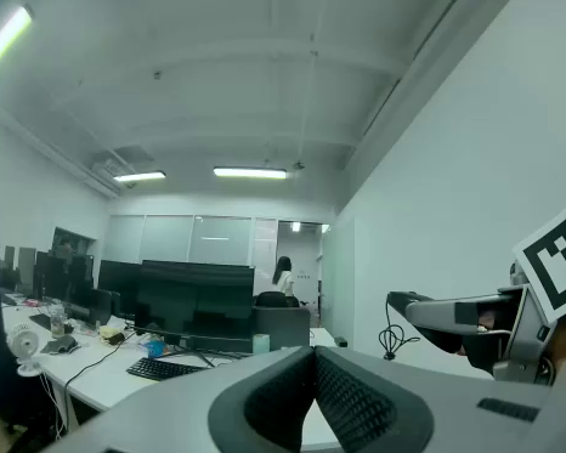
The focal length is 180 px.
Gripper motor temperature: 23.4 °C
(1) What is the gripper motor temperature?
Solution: The gripper motor temperature is 23.4 °C.
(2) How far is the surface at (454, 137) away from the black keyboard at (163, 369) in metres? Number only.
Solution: 2.28
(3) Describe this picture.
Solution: A wide-angle view of an office with monitors and clutter on white desks, a long-haired person near a doorway at the back, and gripper jaws in the foreground.
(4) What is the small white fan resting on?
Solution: A white desk
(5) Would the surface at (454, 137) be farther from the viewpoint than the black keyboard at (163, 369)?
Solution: Yes.
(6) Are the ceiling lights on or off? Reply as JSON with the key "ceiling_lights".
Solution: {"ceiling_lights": "on"}
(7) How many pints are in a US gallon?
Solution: 8 pints
